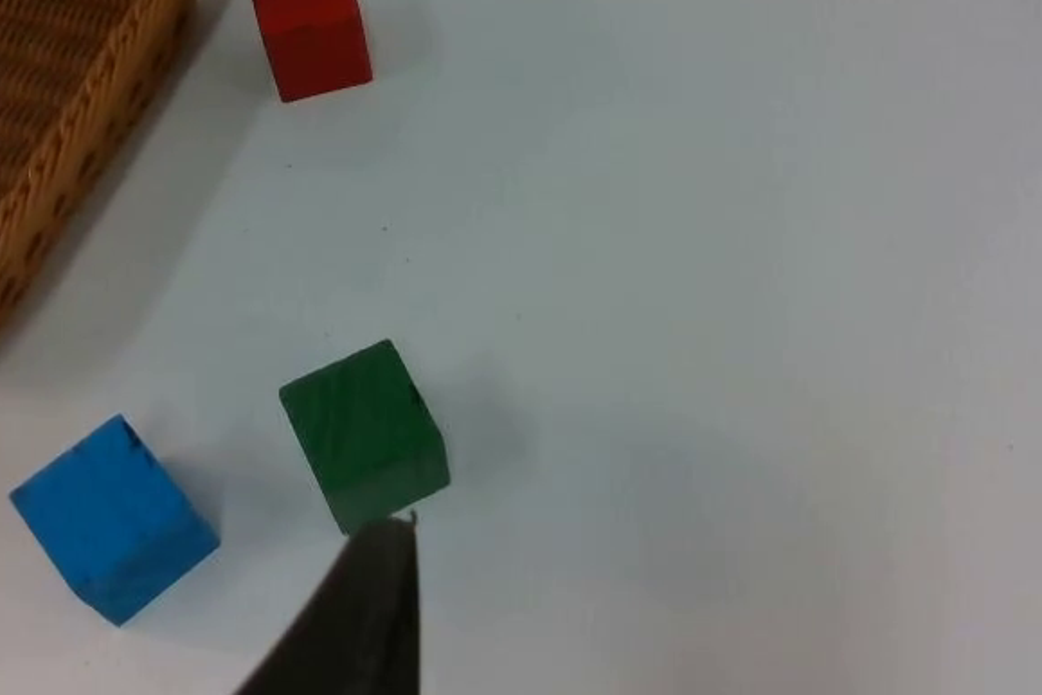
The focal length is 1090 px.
true width of the green cube at pixel x=364, y=434 (mm): 49
the green cube at pixel x=364, y=434 depth (mm): 410
nearer item, the blue cube at pixel x=114, y=515 vs the red cube at pixel x=306, y=24: blue cube
